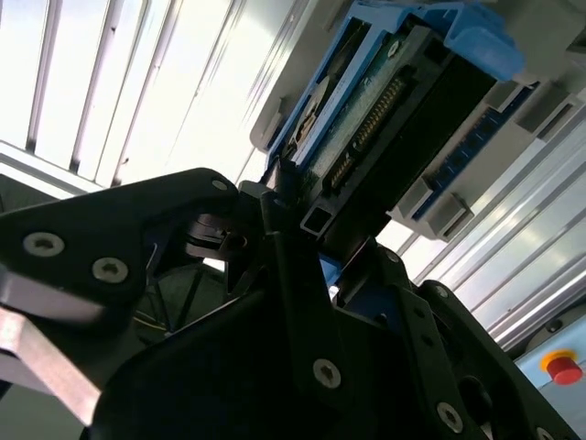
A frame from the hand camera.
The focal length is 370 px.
Prompt: depth of the point at (x=428, y=148)
Give it in cm.
Response: Around 10.1 centimetres.

Prompt: need distance the disk at (x=366, y=128) to the point at (x=112, y=126)
Give it in cm.
Response: roughly 28.5 centimetres

Prompt: Work out which of the disk at (x=366, y=128) and the point at (x=520, y=230) is closer to the camera.
Response: It looks like the disk at (x=366, y=128) is nearer.

Prompt: In this picture, how far from the camera is the point at (x=100, y=30)? Give it in cm.
Response: It's roughly 27.8 centimetres from the lens.

Prompt: Could you work out the distance between the point at (x=116, y=261) and the point at (x=428, y=148)? Give it in cm.
Response: approx 8.3 centimetres

Prompt: How far away does the point at (x=209, y=57) sit from the point where this was shot? Give it in cm.
Response: The point at (x=209, y=57) sits about 28.4 centimetres away.

